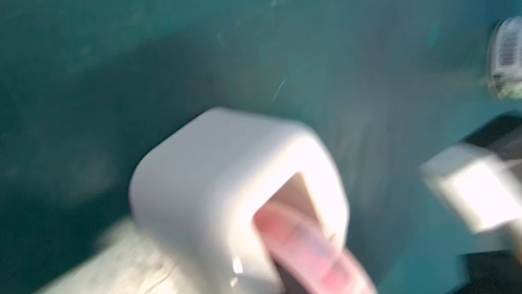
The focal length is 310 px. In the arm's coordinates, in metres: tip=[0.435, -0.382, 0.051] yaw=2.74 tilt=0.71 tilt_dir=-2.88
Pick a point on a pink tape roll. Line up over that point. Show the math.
Pink tape roll: pixel (325, 271)
Where the gripper would land: (227, 283)
Error right in the picture ≈ 0.025 m
Error up in the picture ≈ 0.003 m
Picture right, in the arm's axes = (cos(yaw), sin(yaw)) = (cos(2.74), sin(2.74)) = (-0.920, 0.391)
Picture up, in the arm's axes = (-sin(yaw), cos(yaw)) = (-0.391, -0.920)
Move = error right × picture right + error up × picture up = 0.025 × (-0.920, 0.391) + 0.003 × (-0.391, -0.920) = (-0.024, 0.007) m
Goal = tip + move = (0.435, -0.382) + (-0.024, 0.007) = (0.411, -0.375) m
Distance to move = √((-0.024)² + 0.007²) = 0.025 m
Lined up before moving (within 0.02 m)? 0.025 ≥ 0.02, so no
